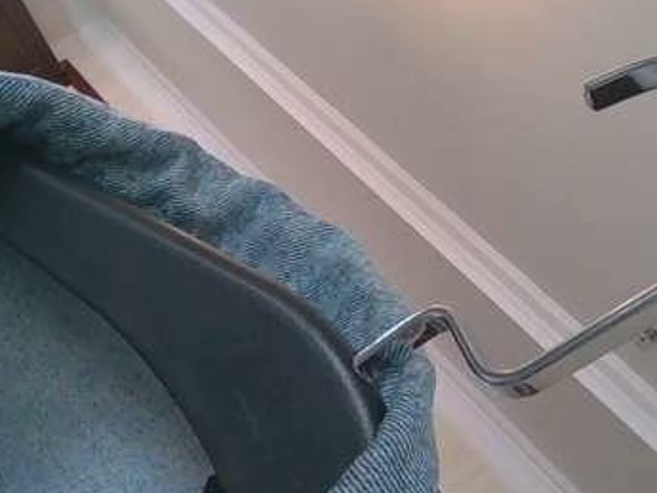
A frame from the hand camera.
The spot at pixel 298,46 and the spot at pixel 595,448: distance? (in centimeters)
201.5
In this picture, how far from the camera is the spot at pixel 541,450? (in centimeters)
332.3
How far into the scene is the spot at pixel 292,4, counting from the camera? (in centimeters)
301.5
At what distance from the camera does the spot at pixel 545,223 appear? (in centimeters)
251.0
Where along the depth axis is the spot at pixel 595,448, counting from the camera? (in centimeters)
288.2
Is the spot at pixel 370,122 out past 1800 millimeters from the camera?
Yes
